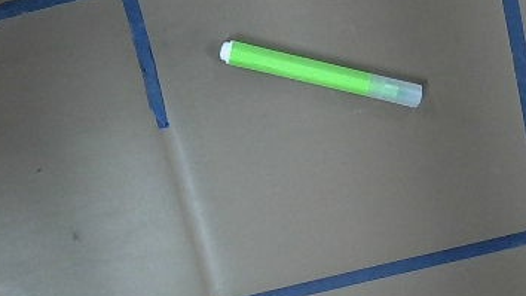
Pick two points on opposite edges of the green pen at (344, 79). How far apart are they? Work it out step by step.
True span ≈ 13.4 cm
Edge pixels: (220, 50), (421, 97)
Apparent span = √((421 - 220)² + (97 - 50)²) = 206 px
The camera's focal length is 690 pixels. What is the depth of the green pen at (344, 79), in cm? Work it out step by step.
Distance from the camera = focal length · true span / apparent span = 690 · 13.4 / 206 = 44.9 cm
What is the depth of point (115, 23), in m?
0.449
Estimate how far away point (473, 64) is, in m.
0.453
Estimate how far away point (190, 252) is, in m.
0.481
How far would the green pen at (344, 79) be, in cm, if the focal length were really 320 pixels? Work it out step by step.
Distance from the camera = focal length · true span / apparent span = 320 · 13.4 / 206 = 20.8 cm
